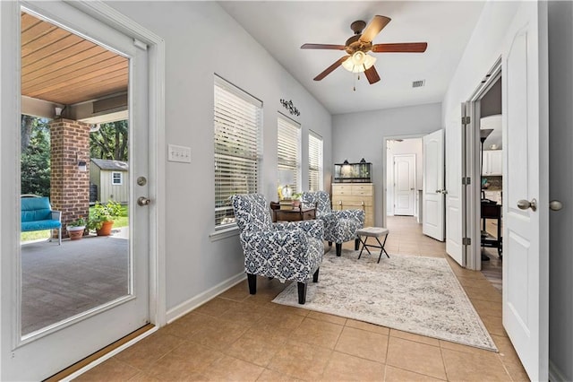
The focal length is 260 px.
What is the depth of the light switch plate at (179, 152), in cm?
213.5
